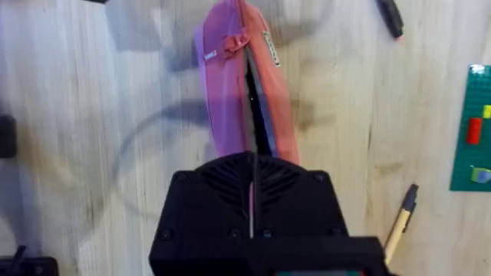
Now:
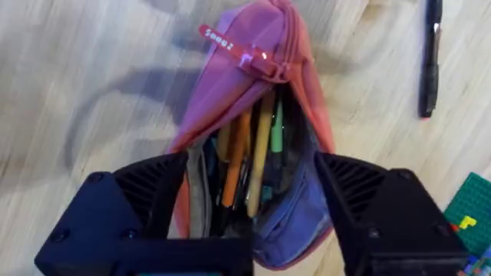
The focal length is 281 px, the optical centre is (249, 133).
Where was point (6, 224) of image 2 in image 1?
[109, 255]
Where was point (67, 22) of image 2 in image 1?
[91, 89]
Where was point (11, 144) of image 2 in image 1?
[89, 193]
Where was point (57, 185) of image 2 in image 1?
[131, 212]
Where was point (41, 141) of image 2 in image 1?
[107, 183]
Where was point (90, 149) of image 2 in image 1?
[143, 175]
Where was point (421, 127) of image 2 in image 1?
[400, 46]
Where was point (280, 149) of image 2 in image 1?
moved
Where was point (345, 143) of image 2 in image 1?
[339, 88]
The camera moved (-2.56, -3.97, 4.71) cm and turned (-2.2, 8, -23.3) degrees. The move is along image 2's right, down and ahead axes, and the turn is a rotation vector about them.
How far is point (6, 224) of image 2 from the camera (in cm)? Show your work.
Same point in image 1: (109, 255)
Lens distortion: small
With the camera's turn undone = (109, 255) rotated by (2.2, -8, 23.3) degrees = (20, 175)
Parallax in y = 175 - 224 = -49 px
Pixels from centre = 175 - 133 = 42 px
Depth = (focal length · move down - pixels from centre · move ahead) / parallax = (281 · (-3.97) - 42 · 4.71) / (-49) = (-1115.57 - 197.82) / (-49) = -1313.39 / (-49) = 26.8 cm
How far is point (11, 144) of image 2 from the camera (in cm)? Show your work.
Same point in image 1: (89, 193)
Lens distortion: small
With the camera's turn undone = (89, 193) rotated by (2.2, -8, 23.3) degrees = (24, 105)
Parallax in y = 105 - 144 = -39 px
Pixels from centre = 105 - 133 = -28 px
Depth = (focal length · move down - pixels from centre · move ahead) / parallax = (281 · (-3.97) - (-28) · 4.71) / (-39) = (-1115.57 - (-131.88)) / (-39) = -983.69 / (-39) = 25.2 cm
